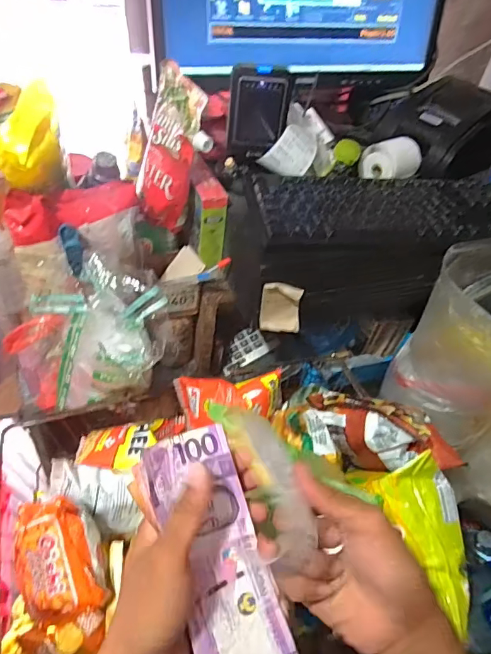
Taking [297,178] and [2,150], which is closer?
[2,150]

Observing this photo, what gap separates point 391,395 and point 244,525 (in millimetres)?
386

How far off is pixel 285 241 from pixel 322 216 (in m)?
0.061

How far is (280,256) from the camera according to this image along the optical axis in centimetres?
52.6

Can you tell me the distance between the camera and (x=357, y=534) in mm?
283

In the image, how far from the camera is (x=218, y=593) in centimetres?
28.8

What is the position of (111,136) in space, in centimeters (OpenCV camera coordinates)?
(-42.4, -60.0, 146.1)

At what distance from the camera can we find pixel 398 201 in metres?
0.590

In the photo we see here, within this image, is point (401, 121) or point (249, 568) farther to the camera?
point (401, 121)

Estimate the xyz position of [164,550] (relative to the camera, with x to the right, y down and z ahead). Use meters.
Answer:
(-0.046, 0.127, 0.254)

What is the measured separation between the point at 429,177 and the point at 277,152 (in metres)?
0.221

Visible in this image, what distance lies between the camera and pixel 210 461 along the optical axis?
0.312 metres

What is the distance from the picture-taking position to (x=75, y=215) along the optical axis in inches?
19.52

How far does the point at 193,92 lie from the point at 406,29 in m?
0.372

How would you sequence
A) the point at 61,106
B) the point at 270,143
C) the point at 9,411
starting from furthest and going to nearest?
1. the point at 61,106
2. the point at 9,411
3. the point at 270,143

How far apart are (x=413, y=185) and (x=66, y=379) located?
517 mm

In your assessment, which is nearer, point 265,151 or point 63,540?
point 63,540

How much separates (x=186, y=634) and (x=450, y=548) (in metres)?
0.274

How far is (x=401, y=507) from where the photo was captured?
0.426m

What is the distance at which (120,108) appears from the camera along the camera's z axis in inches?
56.83

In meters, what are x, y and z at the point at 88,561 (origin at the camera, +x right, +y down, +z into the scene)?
(-0.141, 0.211, 0.399)

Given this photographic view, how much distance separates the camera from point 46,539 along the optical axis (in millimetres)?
396

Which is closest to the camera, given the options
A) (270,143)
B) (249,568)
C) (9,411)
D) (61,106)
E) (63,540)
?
(249,568)
